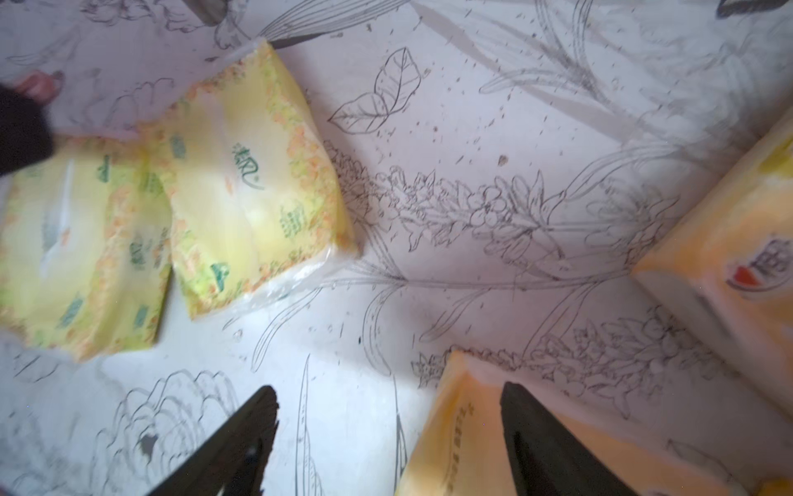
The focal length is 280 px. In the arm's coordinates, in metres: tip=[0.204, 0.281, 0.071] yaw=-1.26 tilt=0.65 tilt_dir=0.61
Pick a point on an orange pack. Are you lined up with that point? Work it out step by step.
Orange pack: at (464, 430)
Where the gripper would land if lowered vertically: (415, 357)
Gap right in the picture ≈ 0.025 m
Gap up in the picture ≈ -0.015 m
Picture right, in the arm's axes = (cos(yaw), sin(yaw)) = (cos(-1.26), sin(-1.26)) = (0.306, -0.952)
Picture up, in the arm's axes = (-sin(yaw), cos(yaw)) = (0.952, 0.306)
Move = gap right · picture right + gap up · picture up = 0.025 · (0.306, -0.952) + (-0.015) · (0.952, 0.306) = (-0.007, -0.028) m
New position = tip + move = (0.204, 0.281) + (-0.007, -0.028) = (0.197, 0.253) m
Length of the move = √((-0.007)² + (-0.028)²) = 0.029 m
Lined up (within 0.02 m)? 0.029 ≥ 0.02, so no
